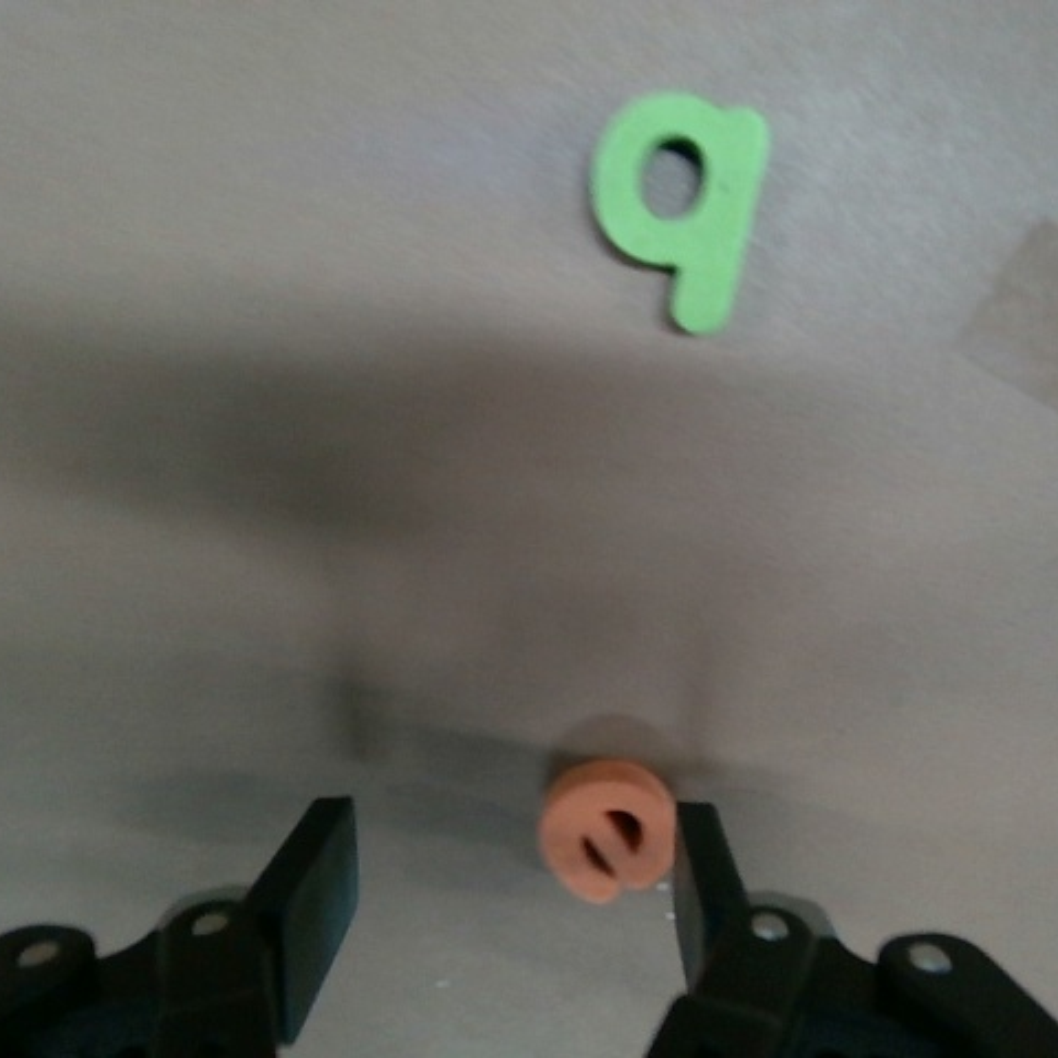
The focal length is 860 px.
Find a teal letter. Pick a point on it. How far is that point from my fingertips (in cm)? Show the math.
Where the fingertips would meet: pixel (520, 843), depth ≈ 16.4 cm
Teal letter: pixel (699, 243), depth ≈ 13.1 cm
Forward = object depth - fingertip depth = 13.1 - 16.4 = -3.3 cm
Right of the fingertips ≈ 3.0 cm
Down from the fingertips ≈ -10.4 cm
Total distance = √(forward² + right² + down²) = √((-3.3)² + 3.0² + (-10.4)²) = 11.3 cm
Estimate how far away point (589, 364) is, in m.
0.143
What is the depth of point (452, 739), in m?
0.163
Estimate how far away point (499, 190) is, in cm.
13.6
